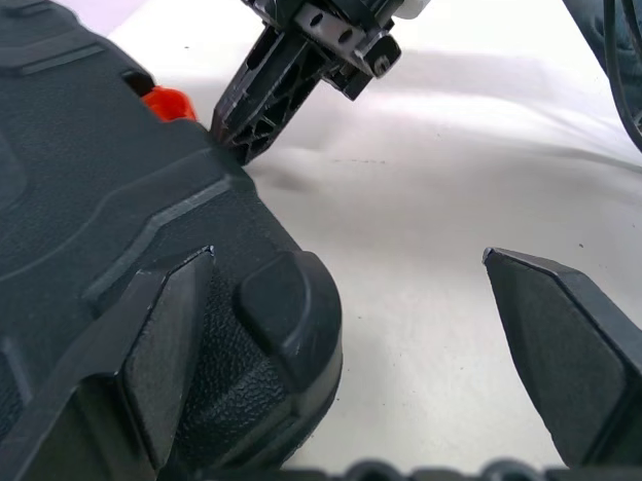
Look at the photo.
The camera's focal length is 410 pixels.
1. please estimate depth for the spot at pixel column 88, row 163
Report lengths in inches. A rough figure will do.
roughly 5 in
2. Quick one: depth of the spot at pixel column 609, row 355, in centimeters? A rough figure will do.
roughly 6 cm
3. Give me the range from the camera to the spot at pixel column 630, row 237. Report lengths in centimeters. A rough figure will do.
roughly 19 cm
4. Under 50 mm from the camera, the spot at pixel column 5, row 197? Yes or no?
no
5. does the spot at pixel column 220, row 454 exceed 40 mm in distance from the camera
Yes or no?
yes
